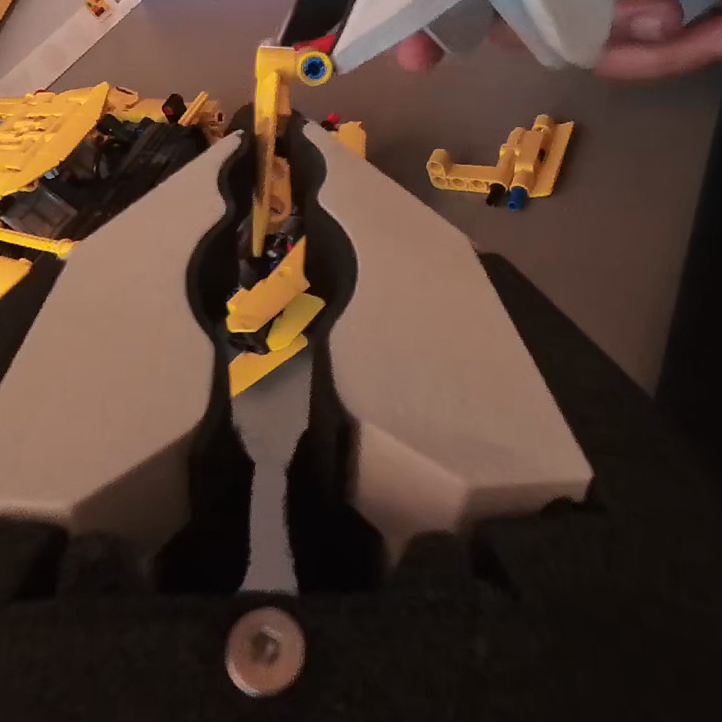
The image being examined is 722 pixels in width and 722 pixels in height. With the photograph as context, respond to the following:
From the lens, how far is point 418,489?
0.073 meters

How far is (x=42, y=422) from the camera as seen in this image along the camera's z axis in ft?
0.235

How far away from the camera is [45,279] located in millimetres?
87

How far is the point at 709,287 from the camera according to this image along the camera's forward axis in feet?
0.652

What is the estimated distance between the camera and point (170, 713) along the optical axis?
0.174ft

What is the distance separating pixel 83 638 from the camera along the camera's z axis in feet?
0.181

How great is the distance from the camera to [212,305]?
104mm

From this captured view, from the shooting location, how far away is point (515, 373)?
83mm

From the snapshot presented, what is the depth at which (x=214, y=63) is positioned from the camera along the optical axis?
37.7 centimetres
